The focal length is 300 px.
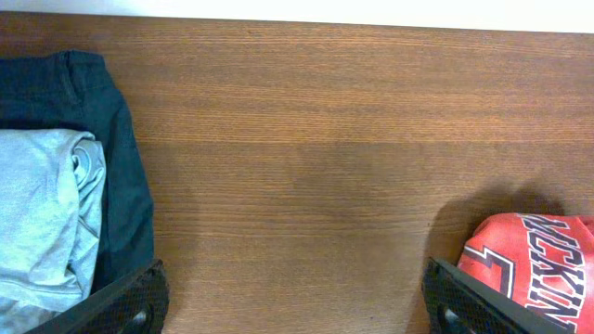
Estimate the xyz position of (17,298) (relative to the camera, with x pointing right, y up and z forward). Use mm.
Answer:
(-234, -109, 249)

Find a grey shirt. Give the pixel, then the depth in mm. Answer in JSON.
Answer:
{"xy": [42, 213], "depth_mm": 260}

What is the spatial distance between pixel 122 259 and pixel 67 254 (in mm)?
43

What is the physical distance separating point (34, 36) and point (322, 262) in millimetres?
405

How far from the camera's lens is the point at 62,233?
26.0 centimetres

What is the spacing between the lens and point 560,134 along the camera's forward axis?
37.2 centimetres

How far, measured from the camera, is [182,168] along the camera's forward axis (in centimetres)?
32.9

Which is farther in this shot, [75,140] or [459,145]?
[459,145]

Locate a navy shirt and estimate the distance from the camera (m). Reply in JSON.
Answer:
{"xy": [122, 167], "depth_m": 0.288}

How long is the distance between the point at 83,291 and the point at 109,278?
0.022 m

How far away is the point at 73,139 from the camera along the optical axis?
0.897 ft

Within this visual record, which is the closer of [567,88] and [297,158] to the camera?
[297,158]

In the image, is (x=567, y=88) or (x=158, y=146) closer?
(x=158, y=146)

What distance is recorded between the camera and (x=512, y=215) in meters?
0.308

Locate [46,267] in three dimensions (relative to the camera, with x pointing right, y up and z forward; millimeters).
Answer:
(-212, -84, 251)

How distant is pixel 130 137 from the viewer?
30.0 cm

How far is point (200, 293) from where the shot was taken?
0.314 metres

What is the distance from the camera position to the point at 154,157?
0.328m

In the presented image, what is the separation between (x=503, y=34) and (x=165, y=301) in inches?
18.51
